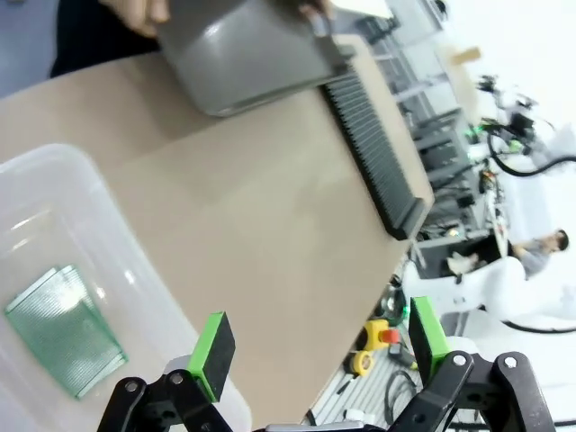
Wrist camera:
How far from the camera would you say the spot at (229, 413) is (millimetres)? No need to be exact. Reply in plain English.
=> Looking through the camera, the spot at (229, 413) is about 286 mm away.
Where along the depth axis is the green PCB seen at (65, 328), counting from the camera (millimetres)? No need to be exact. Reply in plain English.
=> The camera sees the green PCB seen at (65, 328) at a depth of 268 mm.
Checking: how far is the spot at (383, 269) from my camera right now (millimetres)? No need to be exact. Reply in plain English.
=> The spot at (383, 269) has a depth from the camera of 715 mm.
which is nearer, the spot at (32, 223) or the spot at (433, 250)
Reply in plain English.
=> In the comparison between the spot at (32, 223) and the spot at (433, 250), the closer to the camera is the spot at (32, 223).
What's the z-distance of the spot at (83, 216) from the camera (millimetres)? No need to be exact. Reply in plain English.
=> The spot at (83, 216) is at a depth of 279 mm.
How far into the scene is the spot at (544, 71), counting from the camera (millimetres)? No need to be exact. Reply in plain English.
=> Looking through the camera, the spot at (544, 71) is about 2677 mm away.
